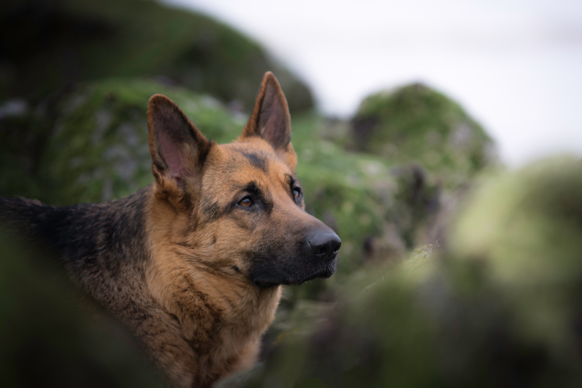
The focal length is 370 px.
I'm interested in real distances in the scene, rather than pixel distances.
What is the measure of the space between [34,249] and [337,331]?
3426 mm

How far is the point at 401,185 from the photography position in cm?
776

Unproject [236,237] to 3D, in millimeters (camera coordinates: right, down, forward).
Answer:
(-562, 449, 3814)

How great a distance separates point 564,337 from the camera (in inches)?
52.9

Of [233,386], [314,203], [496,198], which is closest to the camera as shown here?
[496,198]

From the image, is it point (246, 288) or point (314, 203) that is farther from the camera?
point (314, 203)

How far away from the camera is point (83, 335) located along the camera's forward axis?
1570 millimetres

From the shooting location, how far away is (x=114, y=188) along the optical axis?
22.3 feet

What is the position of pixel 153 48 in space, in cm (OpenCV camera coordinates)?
(-571, -607, 1537)

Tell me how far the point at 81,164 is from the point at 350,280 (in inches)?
221

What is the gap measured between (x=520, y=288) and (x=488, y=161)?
29.0 feet

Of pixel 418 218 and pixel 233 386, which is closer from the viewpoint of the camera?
pixel 233 386

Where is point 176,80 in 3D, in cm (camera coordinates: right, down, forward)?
(-450, -446, 1458)

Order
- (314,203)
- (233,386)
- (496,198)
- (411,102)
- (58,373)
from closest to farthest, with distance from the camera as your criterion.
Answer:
(58,373), (496,198), (233,386), (314,203), (411,102)

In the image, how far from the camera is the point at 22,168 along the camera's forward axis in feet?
25.1

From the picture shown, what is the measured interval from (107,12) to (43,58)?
3.57m

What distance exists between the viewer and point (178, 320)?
141 inches

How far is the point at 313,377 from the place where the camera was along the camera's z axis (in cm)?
180

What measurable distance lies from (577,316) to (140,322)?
3344mm

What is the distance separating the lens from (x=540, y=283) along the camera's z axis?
4.72ft

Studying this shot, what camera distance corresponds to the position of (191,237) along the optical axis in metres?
3.84

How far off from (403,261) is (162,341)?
234 centimetres

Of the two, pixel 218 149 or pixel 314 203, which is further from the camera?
pixel 314 203
